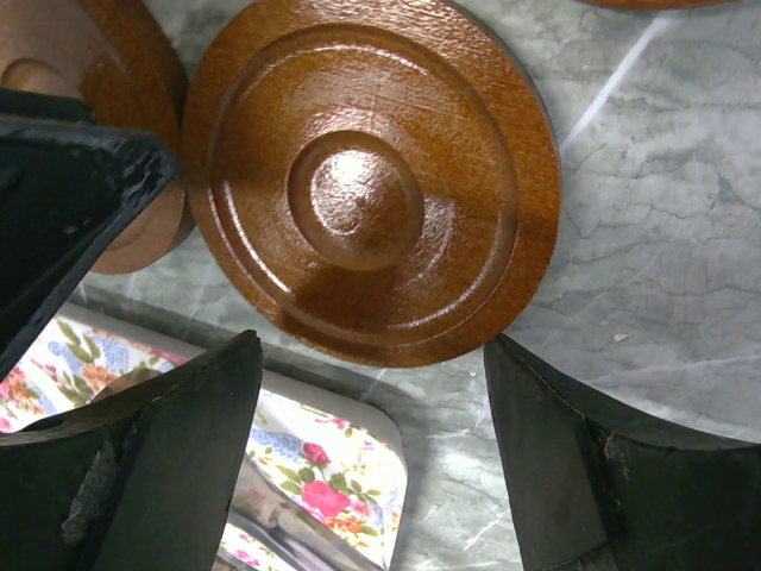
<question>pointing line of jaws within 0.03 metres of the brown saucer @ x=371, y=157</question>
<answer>no</answer>
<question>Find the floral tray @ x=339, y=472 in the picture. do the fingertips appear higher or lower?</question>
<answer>higher</answer>
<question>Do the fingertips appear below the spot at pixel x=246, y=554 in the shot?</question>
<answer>no</answer>
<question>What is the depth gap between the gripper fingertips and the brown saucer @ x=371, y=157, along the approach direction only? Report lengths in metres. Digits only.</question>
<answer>0.024</answer>
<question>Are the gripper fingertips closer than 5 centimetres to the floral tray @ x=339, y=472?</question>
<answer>no</answer>
